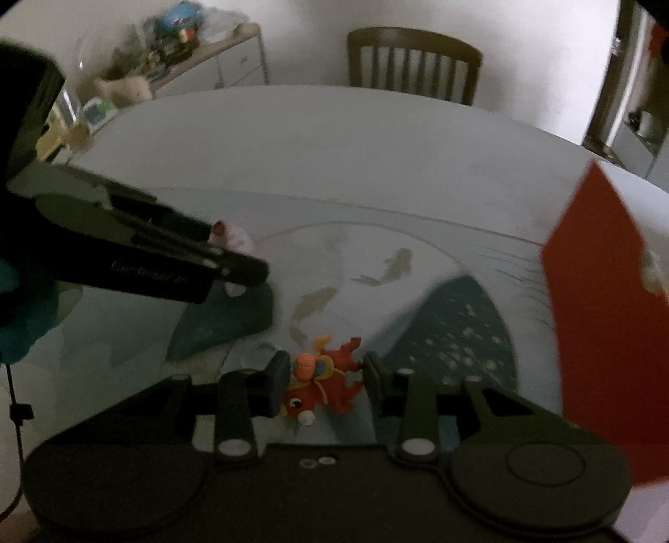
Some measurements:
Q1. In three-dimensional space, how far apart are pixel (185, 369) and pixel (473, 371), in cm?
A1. 19.6 centimetres.

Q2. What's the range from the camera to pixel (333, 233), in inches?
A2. 10.2 inches.

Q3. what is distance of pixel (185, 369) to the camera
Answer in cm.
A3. 19.6 centimetres.

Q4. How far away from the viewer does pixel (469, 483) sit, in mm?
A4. 43 millimetres.

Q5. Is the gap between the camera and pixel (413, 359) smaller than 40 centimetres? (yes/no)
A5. Yes.

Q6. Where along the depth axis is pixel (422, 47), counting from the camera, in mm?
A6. 767 millimetres.

